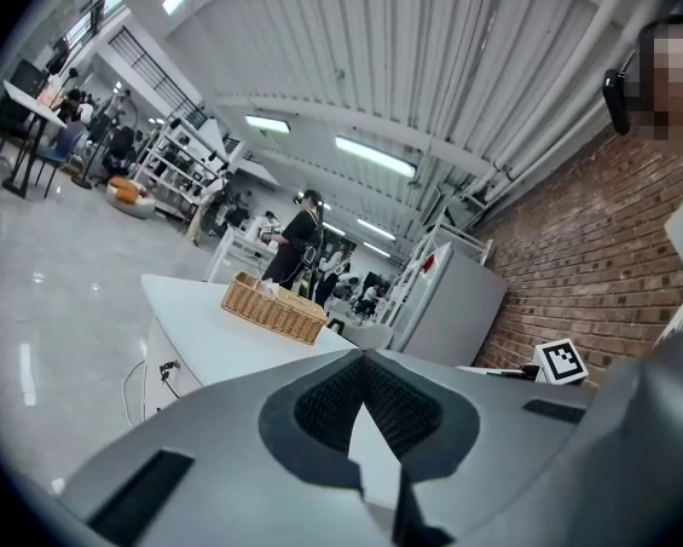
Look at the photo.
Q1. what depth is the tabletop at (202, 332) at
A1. 341 mm

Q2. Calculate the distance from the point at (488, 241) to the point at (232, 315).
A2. 2187 mm

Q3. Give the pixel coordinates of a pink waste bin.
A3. No pink waste bin in view

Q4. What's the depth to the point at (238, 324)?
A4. 454 mm

